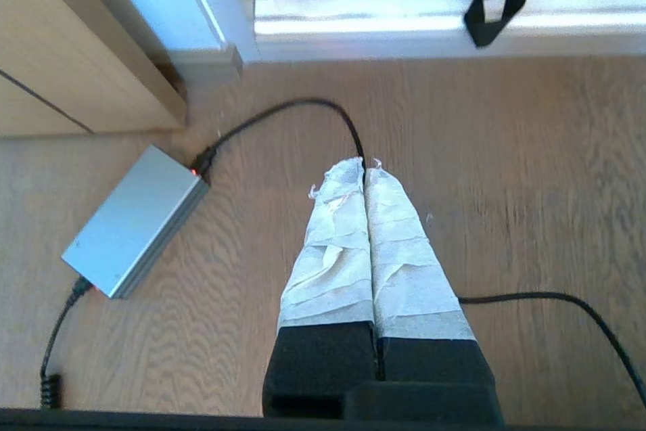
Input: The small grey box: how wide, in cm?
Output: roughly 11.5 centimetres
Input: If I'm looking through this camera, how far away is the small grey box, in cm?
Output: roughly 65.5 centimetres
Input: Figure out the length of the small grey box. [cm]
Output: roughly 21.8 centimetres
